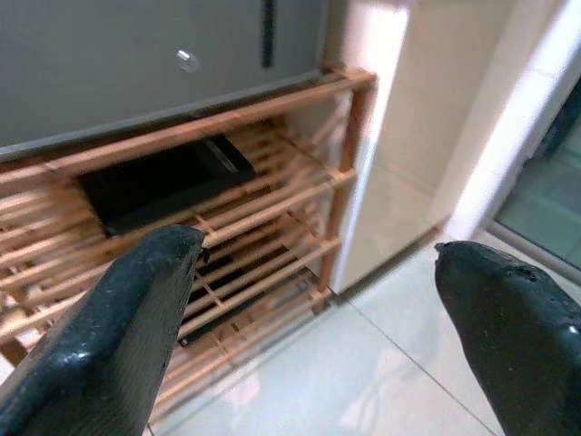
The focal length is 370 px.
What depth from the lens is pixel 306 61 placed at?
0.517 m

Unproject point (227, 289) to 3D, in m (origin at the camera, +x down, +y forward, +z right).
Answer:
(0.147, 0.707, -0.119)

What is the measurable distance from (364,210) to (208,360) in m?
0.481

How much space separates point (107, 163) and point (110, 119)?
46 millimetres

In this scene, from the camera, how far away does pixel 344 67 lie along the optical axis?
572 millimetres

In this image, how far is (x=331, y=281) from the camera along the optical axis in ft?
3.023

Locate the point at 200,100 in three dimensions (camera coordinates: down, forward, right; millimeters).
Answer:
(-131, 429, -104)

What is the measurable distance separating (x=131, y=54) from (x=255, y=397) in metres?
0.699

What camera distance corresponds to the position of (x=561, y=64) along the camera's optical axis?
0.819 meters

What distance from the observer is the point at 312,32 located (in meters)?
0.499

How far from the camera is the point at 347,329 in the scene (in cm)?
89.2

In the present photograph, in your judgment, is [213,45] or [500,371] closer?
[500,371]

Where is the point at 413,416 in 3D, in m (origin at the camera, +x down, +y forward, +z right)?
(0.435, 0.777, 0.266)

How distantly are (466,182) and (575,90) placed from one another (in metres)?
0.387

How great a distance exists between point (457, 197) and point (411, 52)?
65.7cm

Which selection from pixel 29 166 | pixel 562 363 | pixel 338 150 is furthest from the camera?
pixel 338 150

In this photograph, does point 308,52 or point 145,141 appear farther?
point 308,52

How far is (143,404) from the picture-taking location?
2.80 inches

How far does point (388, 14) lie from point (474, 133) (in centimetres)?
56.7

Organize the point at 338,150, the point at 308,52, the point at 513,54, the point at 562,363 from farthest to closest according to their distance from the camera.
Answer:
the point at 513,54 → the point at 338,150 → the point at 308,52 → the point at 562,363

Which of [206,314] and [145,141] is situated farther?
[206,314]

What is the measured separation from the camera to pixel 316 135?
67.5 centimetres

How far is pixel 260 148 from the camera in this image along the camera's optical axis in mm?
702
